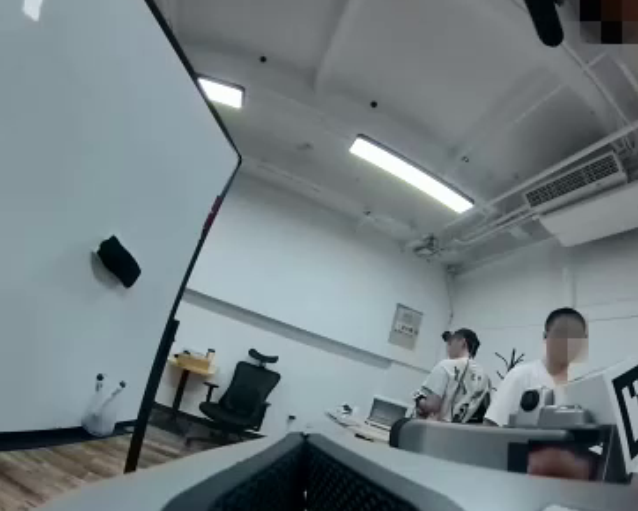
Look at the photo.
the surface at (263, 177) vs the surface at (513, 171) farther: the surface at (263, 177)
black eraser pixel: (115, 261)
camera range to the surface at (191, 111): 0.6 meters
